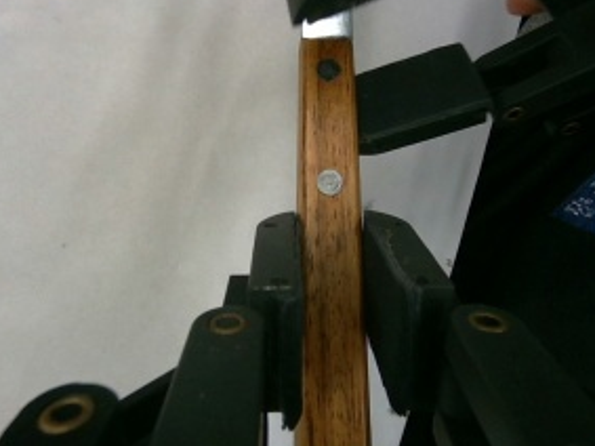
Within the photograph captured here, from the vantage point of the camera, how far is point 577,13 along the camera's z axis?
0.386 ft

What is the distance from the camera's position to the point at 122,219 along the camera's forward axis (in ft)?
0.56

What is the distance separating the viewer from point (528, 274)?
0.751 feet

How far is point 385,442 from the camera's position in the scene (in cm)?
17.3

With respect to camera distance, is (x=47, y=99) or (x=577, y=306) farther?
(x=577, y=306)

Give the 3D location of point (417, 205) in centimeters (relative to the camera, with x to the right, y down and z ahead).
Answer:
(5.0, -0.8, 19.2)

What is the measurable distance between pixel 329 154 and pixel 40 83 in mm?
142

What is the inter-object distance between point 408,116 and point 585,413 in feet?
0.29

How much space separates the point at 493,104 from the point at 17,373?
0.570ft

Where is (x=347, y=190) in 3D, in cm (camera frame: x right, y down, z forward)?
(1.0, -0.6, 9.0)

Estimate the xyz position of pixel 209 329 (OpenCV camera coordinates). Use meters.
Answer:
(-0.013, 0.015, 0.066)

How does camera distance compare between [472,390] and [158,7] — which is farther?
[158,7]

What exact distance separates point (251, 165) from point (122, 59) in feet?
0.22

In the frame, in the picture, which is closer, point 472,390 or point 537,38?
point 472,390

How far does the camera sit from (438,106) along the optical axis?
121 mm

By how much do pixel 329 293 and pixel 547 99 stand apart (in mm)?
82

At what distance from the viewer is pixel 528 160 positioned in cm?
24.0

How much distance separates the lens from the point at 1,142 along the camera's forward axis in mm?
169

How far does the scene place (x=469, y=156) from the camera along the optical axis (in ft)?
0.66

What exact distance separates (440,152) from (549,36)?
3.21 inches

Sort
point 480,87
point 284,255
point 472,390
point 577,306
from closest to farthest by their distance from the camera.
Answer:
point 472,390, point 284,255, point 480,87, point 577,306

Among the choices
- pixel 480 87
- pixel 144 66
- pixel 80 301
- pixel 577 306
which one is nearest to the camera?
pixel 480 87

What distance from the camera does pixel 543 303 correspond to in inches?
8.71
